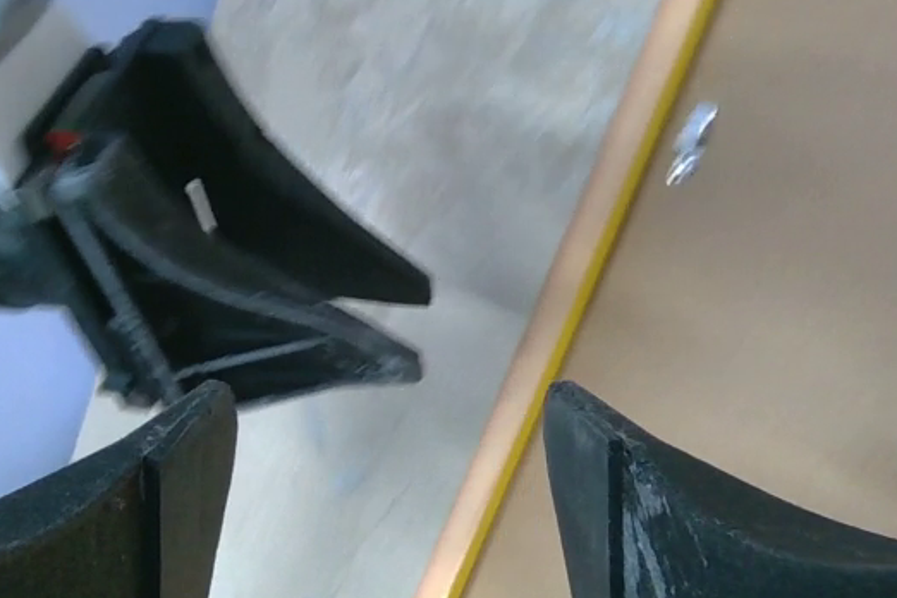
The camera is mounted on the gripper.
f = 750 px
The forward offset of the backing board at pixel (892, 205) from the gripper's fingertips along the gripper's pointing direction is 0.07 m.
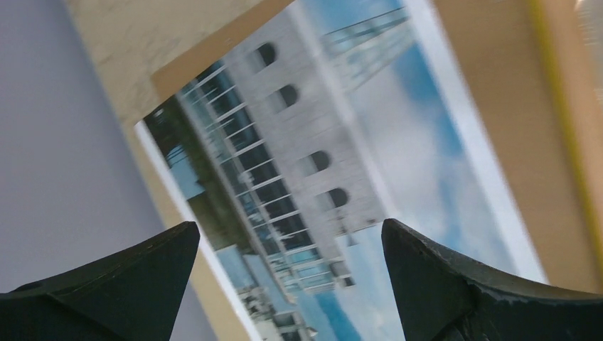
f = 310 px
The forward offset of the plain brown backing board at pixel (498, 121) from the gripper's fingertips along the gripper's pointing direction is 0.08 m.
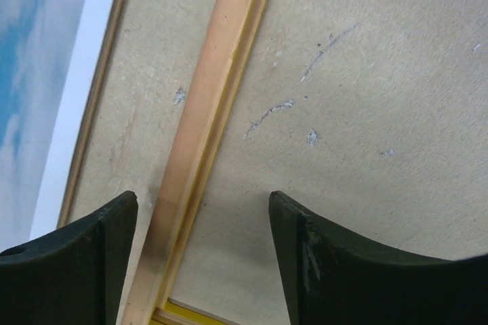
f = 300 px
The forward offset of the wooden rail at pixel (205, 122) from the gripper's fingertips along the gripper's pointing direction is 0.02 m.
